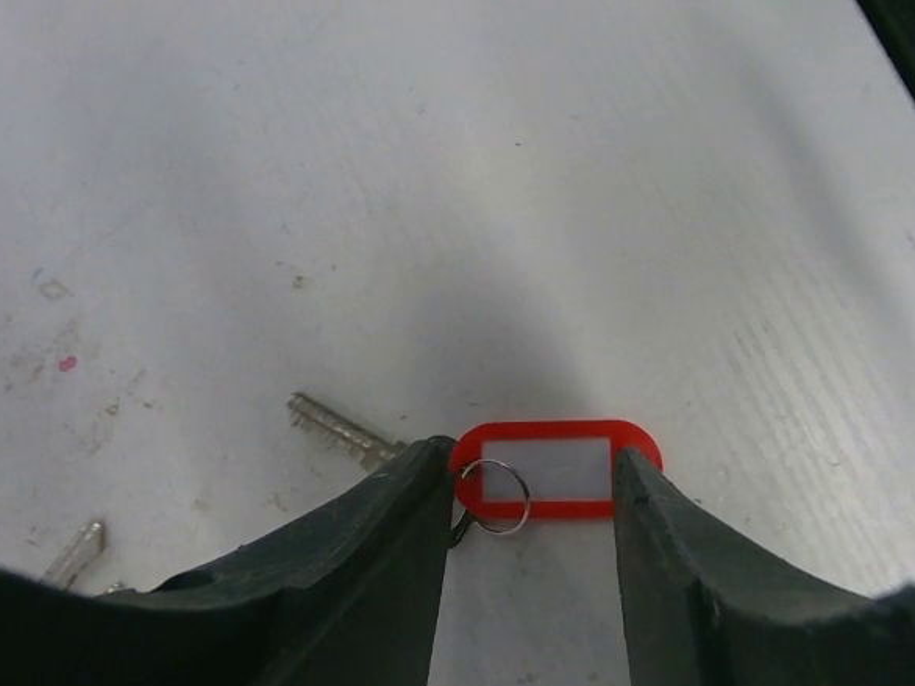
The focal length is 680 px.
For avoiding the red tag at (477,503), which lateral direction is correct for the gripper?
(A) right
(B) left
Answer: (A) right
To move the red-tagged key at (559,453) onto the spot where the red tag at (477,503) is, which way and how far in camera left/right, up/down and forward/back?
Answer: 19mm left / 12mm down / 1mm forward
